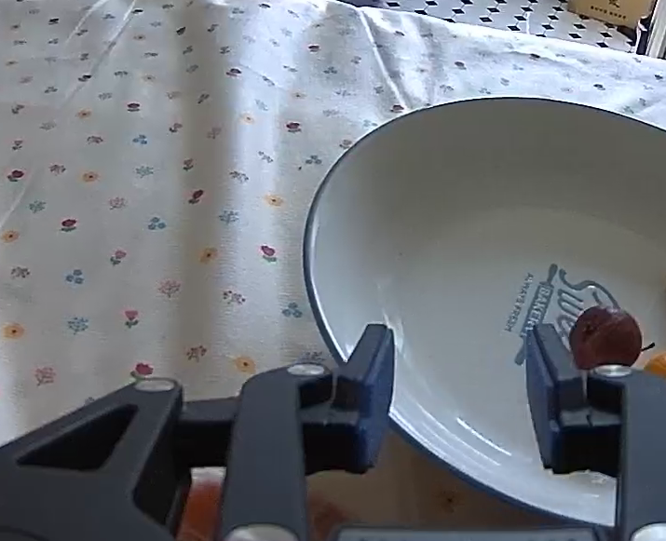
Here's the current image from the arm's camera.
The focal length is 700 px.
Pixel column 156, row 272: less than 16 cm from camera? no
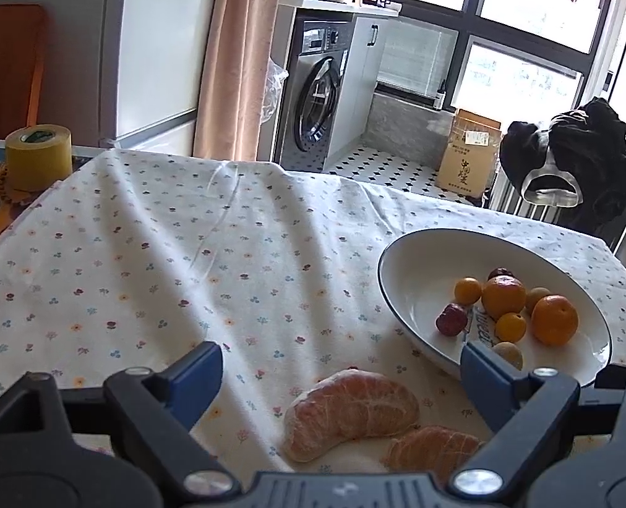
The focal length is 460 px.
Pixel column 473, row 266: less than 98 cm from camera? yes
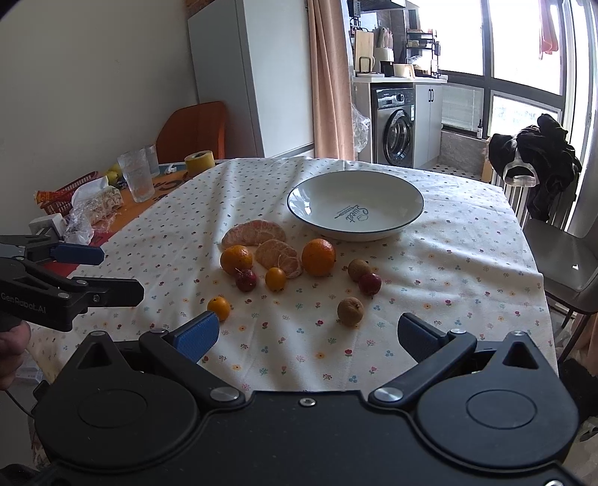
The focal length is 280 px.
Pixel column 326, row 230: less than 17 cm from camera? no
